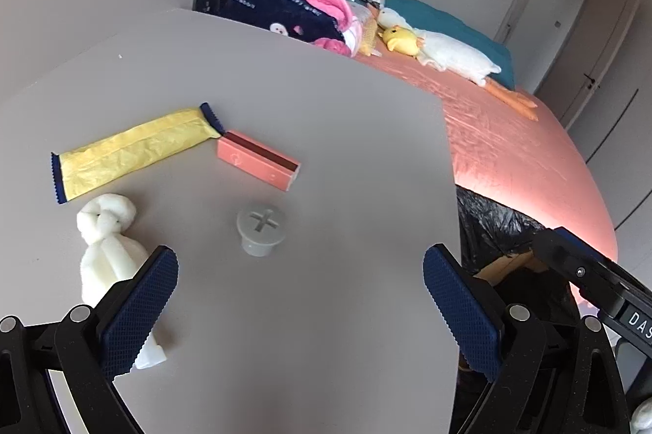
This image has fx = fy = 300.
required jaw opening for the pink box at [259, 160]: 2.6 cm.
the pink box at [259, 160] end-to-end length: 6.7 cm.
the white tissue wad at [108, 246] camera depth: 13.8 cm.
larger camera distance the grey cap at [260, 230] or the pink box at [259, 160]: The pink box.
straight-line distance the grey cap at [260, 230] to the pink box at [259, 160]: 6.6 cm.
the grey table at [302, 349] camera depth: 15.6 cm.
